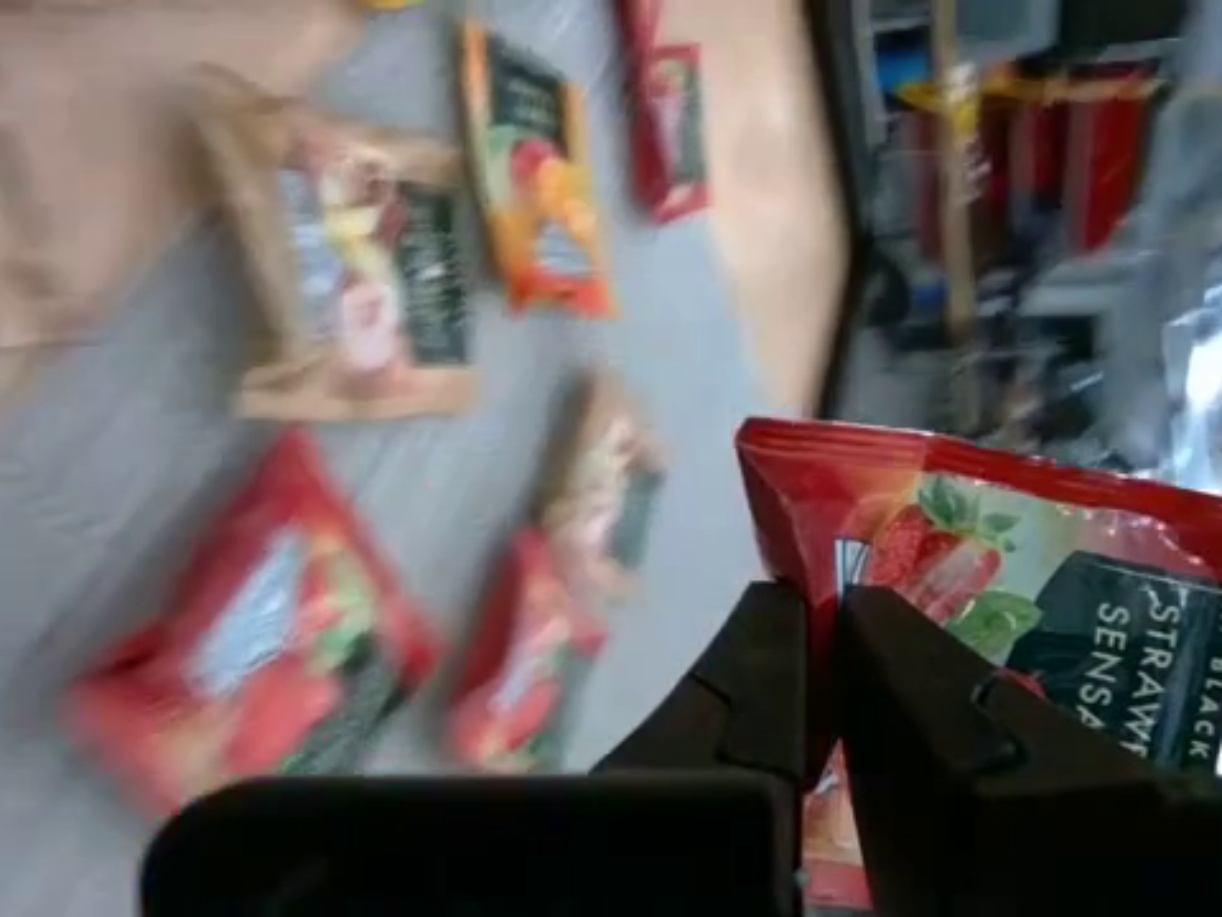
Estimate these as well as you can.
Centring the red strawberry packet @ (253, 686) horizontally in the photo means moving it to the right.
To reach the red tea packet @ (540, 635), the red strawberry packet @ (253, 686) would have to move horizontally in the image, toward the right.
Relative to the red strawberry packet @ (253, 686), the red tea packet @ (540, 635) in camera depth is farther.
